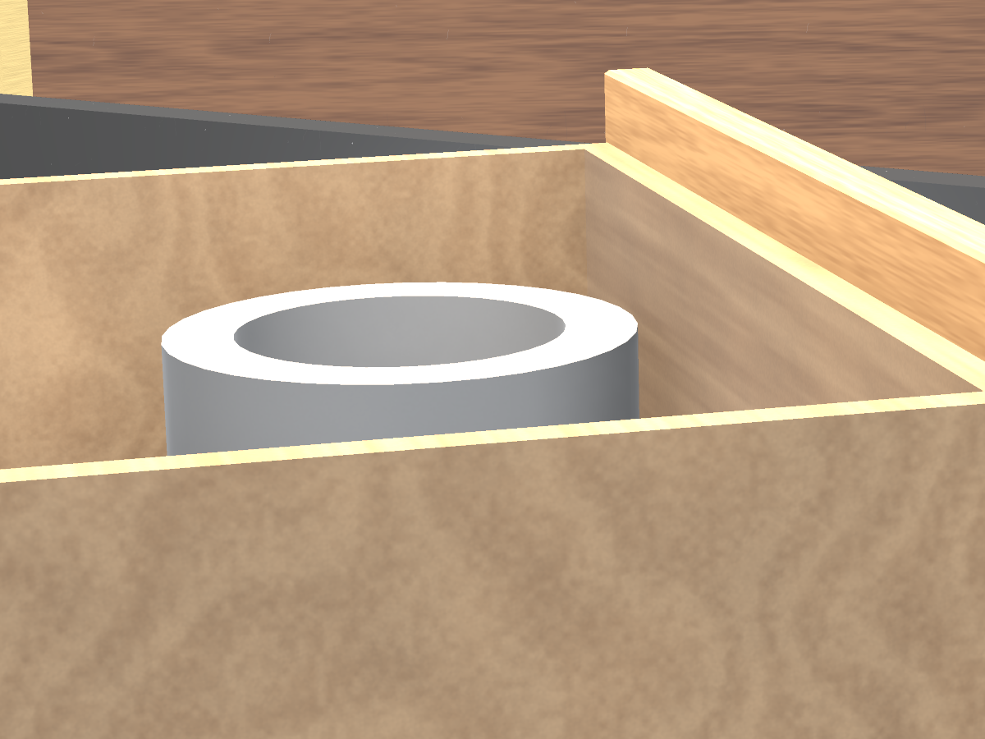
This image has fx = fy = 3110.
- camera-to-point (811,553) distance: 0.504m
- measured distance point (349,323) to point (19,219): 0.083m
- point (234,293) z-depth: 0.761m
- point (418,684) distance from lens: 0.495m
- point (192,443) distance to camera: 0.687m
